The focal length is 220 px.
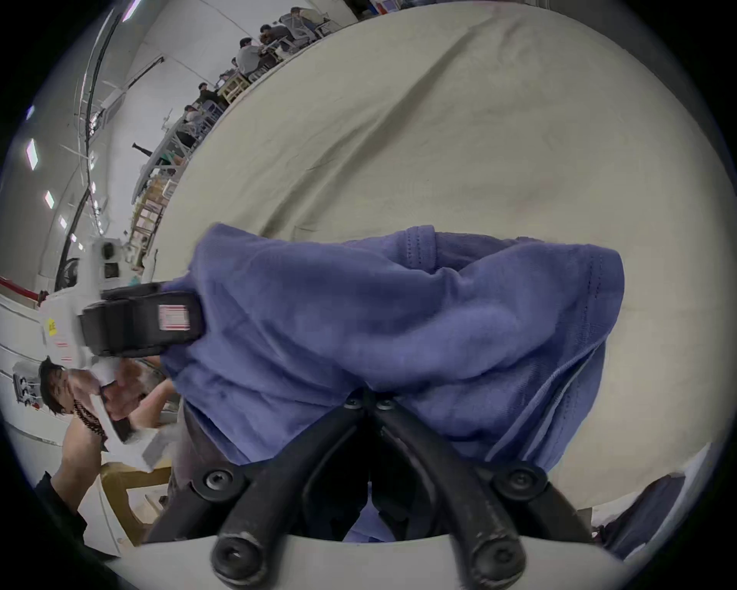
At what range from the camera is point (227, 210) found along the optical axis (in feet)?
0.876

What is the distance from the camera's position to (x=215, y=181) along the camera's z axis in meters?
0.345

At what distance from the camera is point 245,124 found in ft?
1.279

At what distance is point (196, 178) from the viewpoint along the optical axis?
0.485 meters

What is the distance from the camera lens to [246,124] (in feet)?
1.260

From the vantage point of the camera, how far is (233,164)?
1.046 feet
